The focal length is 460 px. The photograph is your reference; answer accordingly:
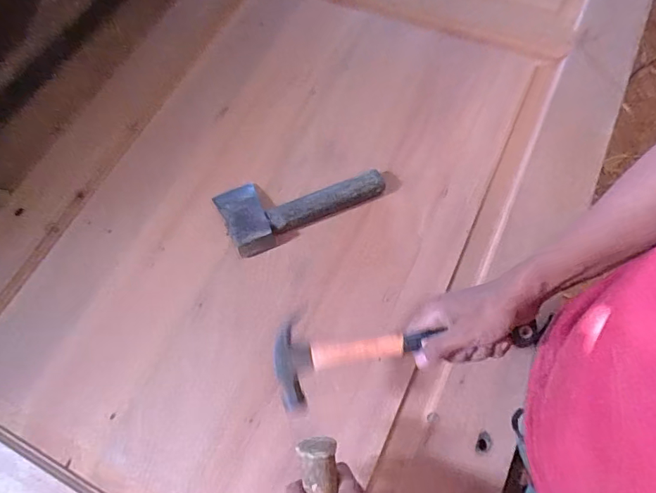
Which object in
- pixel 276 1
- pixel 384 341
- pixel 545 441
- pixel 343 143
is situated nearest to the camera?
pixel 545 441

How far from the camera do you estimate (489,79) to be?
2.658 ft

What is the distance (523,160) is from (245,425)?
572mm

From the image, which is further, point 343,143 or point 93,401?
point 343,143

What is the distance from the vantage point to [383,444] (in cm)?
56.3

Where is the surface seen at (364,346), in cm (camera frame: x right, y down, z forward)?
(3.7, 10.3, 47.1)

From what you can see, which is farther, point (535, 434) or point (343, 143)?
point (343, 143)

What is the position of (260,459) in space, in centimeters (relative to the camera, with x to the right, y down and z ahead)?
(-8.3, 26.3, 56.4)

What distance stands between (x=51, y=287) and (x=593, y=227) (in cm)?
70.6

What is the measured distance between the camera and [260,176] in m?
0.737

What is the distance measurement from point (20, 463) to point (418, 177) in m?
0.675

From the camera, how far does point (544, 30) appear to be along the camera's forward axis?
84.1cm

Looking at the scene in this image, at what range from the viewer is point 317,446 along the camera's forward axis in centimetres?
45.6

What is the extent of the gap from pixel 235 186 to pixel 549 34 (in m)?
0.636

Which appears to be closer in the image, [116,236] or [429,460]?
[429,460]

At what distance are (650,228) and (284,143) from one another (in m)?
0.530

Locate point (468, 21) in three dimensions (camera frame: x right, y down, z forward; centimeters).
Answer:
(27.3, -43.7, 88.6)

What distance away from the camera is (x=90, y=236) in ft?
2.330

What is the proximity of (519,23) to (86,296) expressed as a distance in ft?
2.917

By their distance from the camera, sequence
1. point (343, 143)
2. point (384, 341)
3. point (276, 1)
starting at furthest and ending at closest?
1. point (276, 1)
2. point (343, 143)
3. point (384, 341)

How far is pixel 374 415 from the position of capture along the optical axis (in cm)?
57.5

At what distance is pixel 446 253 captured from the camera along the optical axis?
661 millimetres

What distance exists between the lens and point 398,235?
0.677m
